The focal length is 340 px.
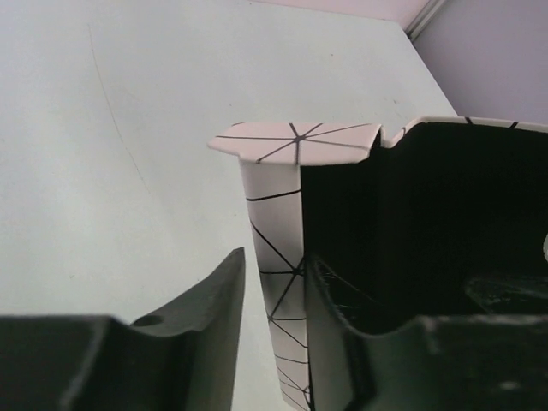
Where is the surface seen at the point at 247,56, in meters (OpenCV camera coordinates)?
(-0.048, -0.242, 0.529)

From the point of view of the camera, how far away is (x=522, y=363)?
31 millimetres

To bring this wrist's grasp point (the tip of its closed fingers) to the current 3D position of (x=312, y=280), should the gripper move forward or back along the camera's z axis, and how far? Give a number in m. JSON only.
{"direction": "back", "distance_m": 0.045}

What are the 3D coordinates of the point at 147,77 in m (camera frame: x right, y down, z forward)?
(-0.170, -0.171, 0.436)

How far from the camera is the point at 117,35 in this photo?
44.6 cm

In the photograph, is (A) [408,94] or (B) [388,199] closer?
(B) [388,199]

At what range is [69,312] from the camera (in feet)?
0.963

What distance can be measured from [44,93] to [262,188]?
379mm

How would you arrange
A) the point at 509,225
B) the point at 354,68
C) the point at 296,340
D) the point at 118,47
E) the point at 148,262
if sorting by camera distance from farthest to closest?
the point at 354,68
the point at 118,47
the point at 148,262
the point at 296,340
the point at 509,225

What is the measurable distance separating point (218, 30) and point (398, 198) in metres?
0.512

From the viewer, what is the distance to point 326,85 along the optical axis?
57.6 cm

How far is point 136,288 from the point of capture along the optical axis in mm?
323

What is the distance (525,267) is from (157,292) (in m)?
0.302

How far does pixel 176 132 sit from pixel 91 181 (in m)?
0.118

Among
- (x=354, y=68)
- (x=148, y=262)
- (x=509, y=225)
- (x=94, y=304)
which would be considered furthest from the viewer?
(x=354, y=68)

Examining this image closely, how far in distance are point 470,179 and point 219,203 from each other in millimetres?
317

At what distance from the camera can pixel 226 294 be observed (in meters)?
0.092

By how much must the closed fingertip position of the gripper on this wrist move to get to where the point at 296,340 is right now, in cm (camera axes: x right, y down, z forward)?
(1.1, 4.2, 0.1)

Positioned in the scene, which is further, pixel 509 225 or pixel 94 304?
pixel 94 304

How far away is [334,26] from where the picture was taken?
667 millimetres

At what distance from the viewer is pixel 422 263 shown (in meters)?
0.138

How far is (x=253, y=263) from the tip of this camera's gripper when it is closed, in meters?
0.241

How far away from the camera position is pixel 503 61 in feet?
2.234

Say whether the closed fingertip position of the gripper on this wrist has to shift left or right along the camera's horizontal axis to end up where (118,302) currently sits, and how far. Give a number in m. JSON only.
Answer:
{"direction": "left", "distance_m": 0.147}

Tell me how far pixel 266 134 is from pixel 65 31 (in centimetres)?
44.2

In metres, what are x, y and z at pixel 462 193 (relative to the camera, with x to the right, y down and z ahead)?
(0.064, -0.005, 0.114)

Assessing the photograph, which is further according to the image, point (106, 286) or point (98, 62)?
point (98, 62)
